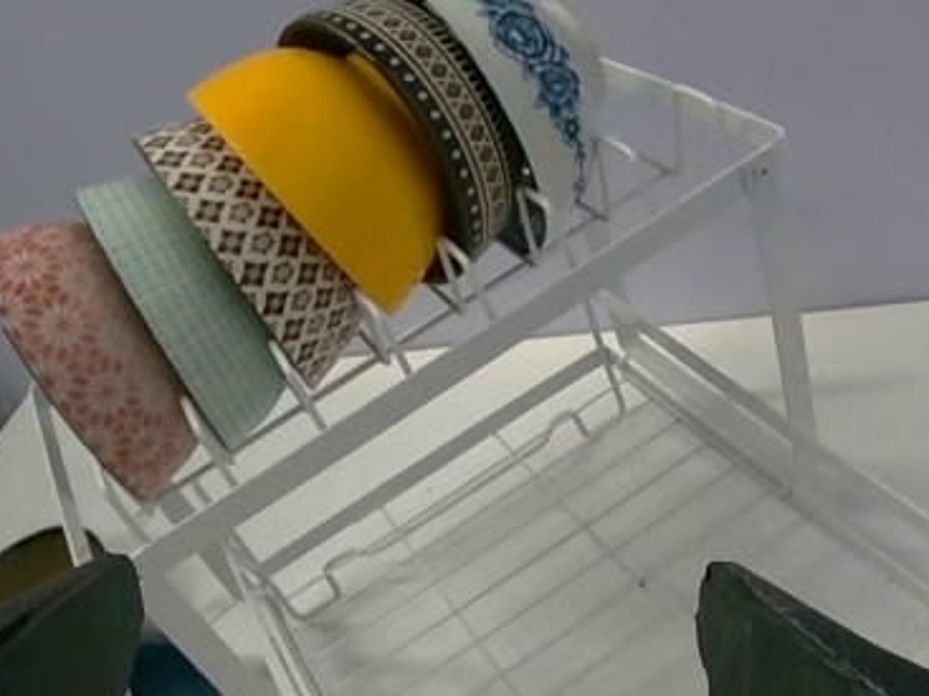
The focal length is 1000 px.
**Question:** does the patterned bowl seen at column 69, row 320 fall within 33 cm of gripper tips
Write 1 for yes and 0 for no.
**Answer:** 1

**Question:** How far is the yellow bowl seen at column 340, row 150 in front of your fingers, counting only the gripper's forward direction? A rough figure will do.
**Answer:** 22 cm

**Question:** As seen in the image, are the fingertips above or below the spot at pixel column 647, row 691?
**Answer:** above

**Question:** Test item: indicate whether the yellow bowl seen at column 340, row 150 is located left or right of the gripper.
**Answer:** left

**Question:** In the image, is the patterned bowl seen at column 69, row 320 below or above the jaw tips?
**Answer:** above

